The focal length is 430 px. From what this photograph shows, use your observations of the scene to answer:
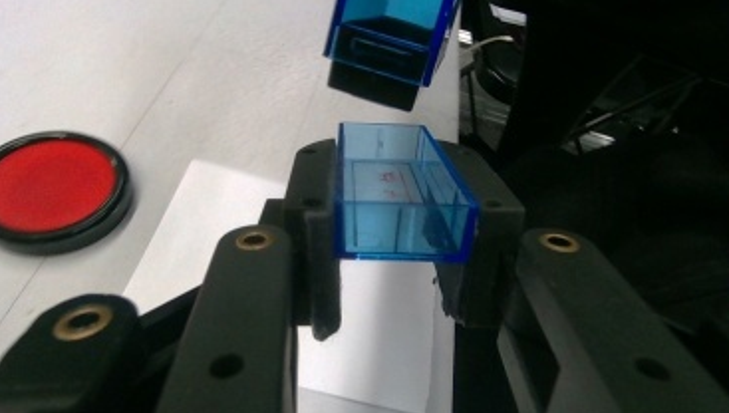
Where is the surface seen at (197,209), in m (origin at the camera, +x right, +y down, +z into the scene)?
(-0.089, 0.002, 0.228)

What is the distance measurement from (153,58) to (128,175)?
11.1cm

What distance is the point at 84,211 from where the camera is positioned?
7.83 inches

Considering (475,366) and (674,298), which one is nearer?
(475,366)

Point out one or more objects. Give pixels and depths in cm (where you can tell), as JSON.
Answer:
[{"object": "stamp", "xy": [394, 30], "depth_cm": 11.6}, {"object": "paper sheet", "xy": [370, 328], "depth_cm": 21.2}, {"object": "clear blue cap", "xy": [398, 193]}]

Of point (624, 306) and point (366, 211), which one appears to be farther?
point (366, 211)

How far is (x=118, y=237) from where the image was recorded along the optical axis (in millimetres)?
208

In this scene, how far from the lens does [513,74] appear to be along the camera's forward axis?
0.825 m

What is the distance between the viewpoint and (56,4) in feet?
0.967

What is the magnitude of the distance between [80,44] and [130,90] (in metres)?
0.054

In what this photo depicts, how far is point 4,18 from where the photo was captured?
27.6 centimetres

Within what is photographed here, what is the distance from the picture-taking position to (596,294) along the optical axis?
0.065 meters

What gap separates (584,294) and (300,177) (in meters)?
0.061

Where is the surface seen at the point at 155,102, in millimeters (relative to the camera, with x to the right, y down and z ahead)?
(-129, -65, 265)

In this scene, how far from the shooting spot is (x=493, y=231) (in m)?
0.086

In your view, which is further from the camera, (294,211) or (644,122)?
(644,122)

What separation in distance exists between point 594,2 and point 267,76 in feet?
0.799

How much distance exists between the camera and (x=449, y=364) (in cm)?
21.1
